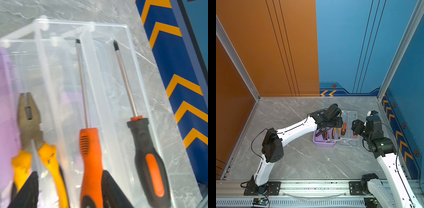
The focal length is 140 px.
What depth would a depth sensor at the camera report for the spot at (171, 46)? The camera sees the spot at (171, 46) at a depth of 478 mm.
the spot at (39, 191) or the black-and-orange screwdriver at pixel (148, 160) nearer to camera In this photo, of the spot at (39, 191) and the black-and-orange screwdriver at pixel (148, 160), the one closer to the camera is the black-and-orange screwdriver at pixel (148, 160).
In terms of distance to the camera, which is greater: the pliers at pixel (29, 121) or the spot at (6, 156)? Given the pliers at pixel (29, 121) and the spot at (6, 156), the farther one from the lens is the spot at (6, 156).
